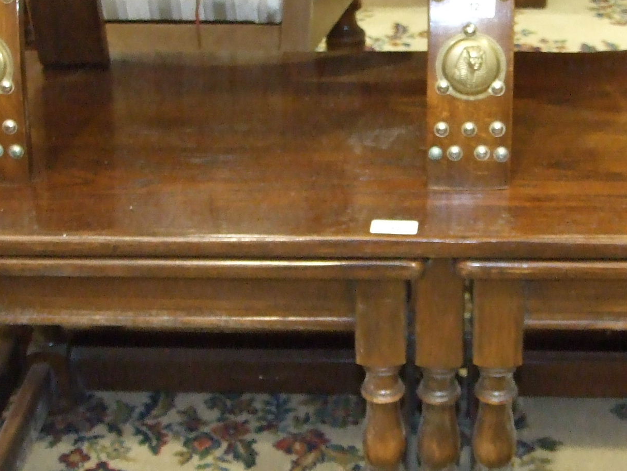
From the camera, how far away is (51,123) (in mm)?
1287

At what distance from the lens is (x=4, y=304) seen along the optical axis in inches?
45.5

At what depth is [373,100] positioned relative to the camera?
1.30m

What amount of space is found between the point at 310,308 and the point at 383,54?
390 millimetres

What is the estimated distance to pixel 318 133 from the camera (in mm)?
1235

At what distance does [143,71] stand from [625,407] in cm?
69

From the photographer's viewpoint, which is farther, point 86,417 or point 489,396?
point 86,417

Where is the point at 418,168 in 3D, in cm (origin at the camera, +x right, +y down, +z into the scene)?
(10, -6, 116)

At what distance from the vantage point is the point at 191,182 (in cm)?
116

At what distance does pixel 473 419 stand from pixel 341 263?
0.44 m

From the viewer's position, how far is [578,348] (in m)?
1.49

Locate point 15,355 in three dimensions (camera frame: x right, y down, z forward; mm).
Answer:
(-345, 138, 1532)

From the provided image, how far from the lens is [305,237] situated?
1.06 m

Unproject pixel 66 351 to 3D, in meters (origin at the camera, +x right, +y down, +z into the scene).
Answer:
(-0.29, 0.13, 1.53)

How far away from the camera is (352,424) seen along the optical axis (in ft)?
4.90

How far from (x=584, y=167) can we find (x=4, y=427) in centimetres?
69

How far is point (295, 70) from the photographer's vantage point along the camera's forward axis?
136 cm

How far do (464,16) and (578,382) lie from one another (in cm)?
57

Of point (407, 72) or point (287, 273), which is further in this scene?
point (407, 72)

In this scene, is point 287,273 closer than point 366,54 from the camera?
Yes

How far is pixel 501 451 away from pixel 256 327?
263 millimetres
